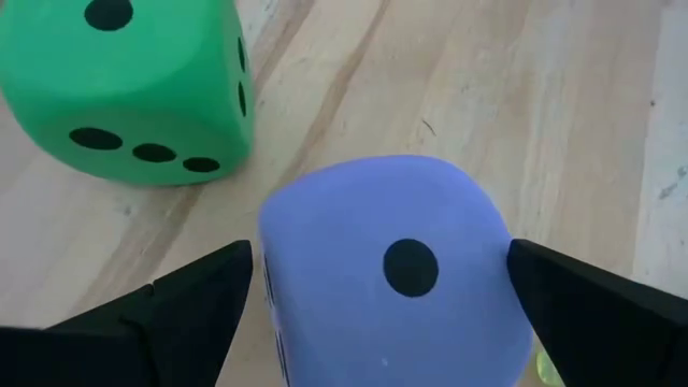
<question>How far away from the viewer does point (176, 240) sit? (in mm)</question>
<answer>177 mm</answer>
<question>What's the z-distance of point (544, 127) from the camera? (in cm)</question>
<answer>20.8 cm</answer>
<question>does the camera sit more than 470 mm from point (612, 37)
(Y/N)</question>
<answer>N</answer>
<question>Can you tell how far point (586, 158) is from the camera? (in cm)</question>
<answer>20.3 cm</answer>
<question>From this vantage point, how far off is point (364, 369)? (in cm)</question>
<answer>9.1 cm</answer>
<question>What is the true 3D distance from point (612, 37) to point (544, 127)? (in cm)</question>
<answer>9.2 cm</answer>
